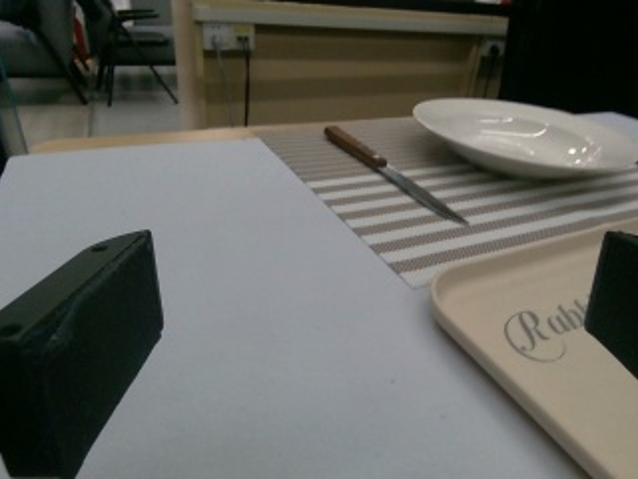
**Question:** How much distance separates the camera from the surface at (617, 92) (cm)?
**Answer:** 121.7cm

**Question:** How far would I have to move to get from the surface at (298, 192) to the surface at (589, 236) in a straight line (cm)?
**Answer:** 21.2cm

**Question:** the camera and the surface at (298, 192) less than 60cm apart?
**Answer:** Yep

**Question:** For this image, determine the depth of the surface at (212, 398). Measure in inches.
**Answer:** 6.9in

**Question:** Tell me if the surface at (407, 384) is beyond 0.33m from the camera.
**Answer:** Nope

